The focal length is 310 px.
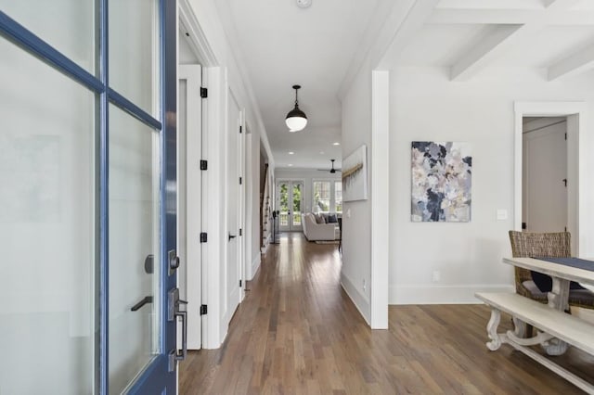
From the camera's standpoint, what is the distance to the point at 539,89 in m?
3.72

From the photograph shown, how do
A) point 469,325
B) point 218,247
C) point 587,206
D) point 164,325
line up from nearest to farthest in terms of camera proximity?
point 164,325
point 218,247
point 469,325
point 587,206

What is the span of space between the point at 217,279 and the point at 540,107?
164 inches

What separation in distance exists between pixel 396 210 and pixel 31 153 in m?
3.49

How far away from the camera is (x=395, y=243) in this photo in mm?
3650

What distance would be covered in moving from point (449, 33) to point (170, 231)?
10.4 feet

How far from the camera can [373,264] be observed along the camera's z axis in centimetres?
295

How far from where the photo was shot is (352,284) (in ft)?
12.5

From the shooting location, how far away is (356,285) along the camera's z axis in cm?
360

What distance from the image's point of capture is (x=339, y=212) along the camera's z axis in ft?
43.0

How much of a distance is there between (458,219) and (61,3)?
3.90 meters

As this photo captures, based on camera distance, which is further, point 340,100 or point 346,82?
point 340,100

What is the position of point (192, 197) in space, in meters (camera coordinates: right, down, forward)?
(-0.85, 0.00, 2.51)

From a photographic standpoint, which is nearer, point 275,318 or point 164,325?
point 164,325

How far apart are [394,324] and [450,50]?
2910mm

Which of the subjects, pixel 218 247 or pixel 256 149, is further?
pixel 256 149

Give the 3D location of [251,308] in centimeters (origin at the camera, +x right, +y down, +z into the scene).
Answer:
(-51, 126, 350)

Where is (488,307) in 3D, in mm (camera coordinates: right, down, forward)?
(2198, 1261, 3539)

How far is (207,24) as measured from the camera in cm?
218

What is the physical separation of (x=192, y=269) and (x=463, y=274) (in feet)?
10.1

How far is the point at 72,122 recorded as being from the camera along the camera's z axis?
74 centimetres

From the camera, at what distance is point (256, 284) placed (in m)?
4.54

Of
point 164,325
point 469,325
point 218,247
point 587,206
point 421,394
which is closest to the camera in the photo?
point 164,325
